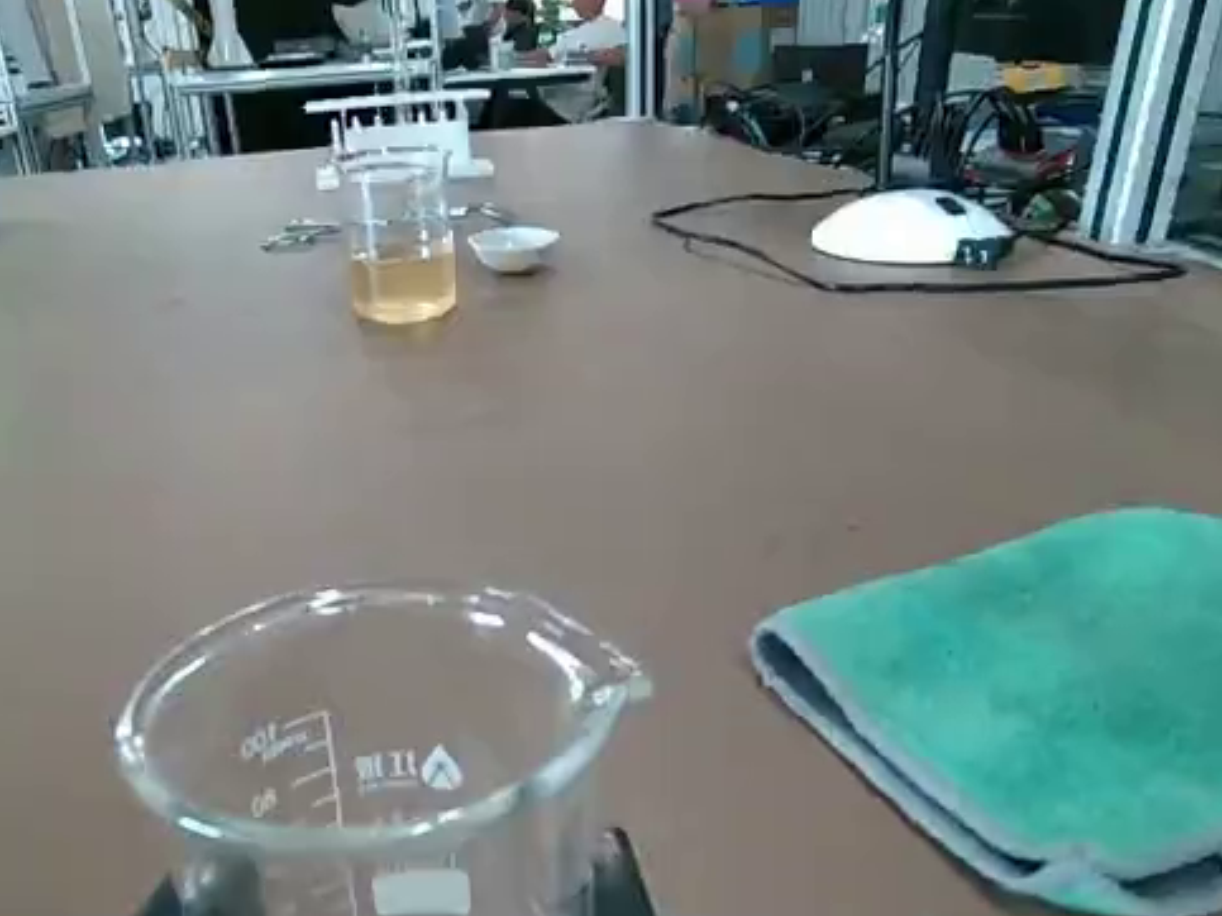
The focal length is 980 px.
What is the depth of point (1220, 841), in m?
0.204
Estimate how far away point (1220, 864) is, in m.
0.204
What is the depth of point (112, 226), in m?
1.070
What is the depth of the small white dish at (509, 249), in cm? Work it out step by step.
Physical size ≈ 5.6 cm
Edges: (474, 249), (550, 249)
Apparent size = 550 - 474 = 76 px
Depth = focal length × physical size / apparent size = 980 × 5.6 / 76 = 72.2 cm
